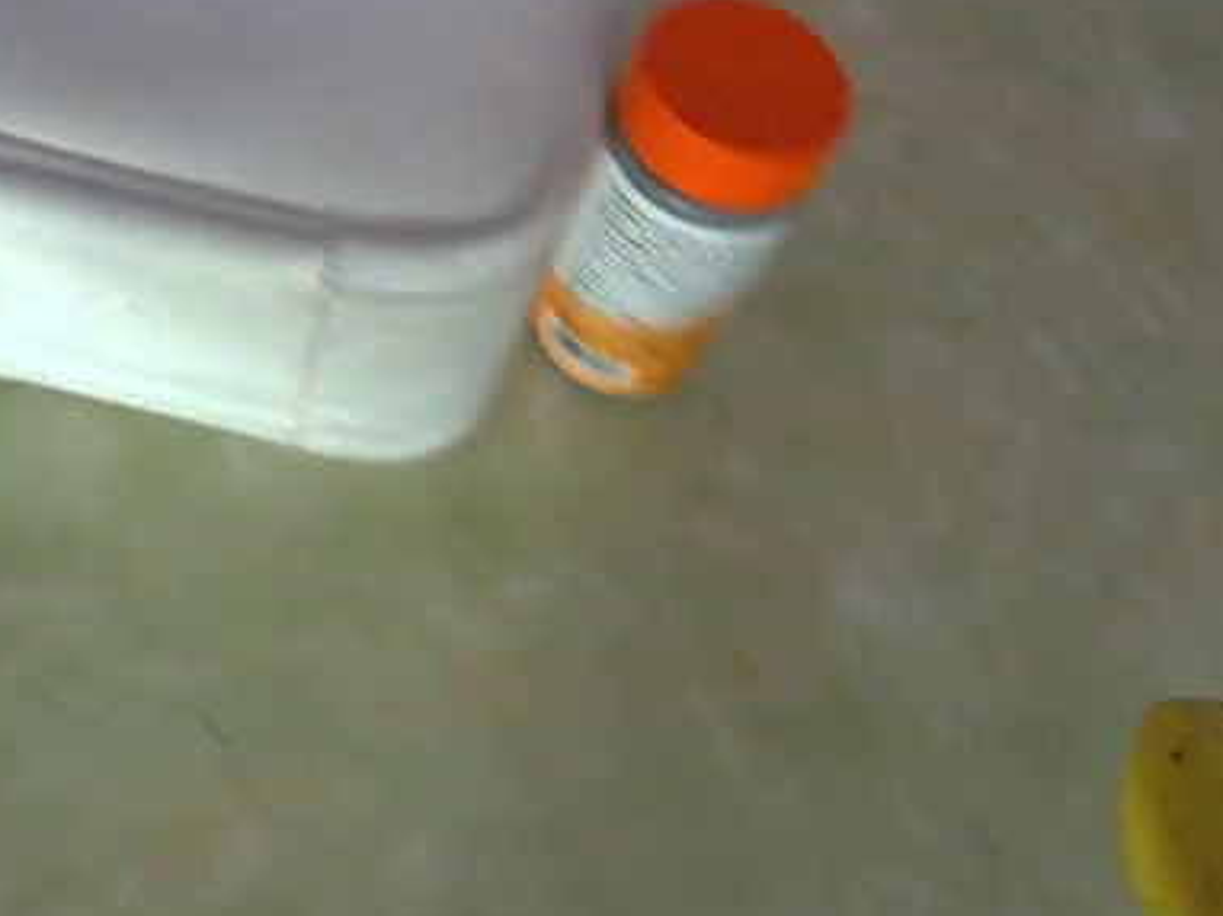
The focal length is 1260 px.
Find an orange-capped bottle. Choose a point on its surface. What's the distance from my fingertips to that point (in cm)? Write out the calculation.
Where the fingertips would meet: pixel (491, 684), depth ≈ 9.5 cm
Orange-capped bottle: pixel (737, 97), depth ≈ 28.1 cm
Ahead = object depth - fingertip depth = 28.1 - 9.5 = 18.6 cm
Right of the fingertips ≈ 5.7 cm
Down from the fingertips ≈ -7.3 cm
Straight-line distance = sqrt(ahead^2 + right^2 + down^2) = sqrt(18.6^2 + 5.7^2 + (-7.3)^2) = 20.8 cm
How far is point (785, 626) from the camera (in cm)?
33.1
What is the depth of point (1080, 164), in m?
0.45
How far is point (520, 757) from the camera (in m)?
0.30
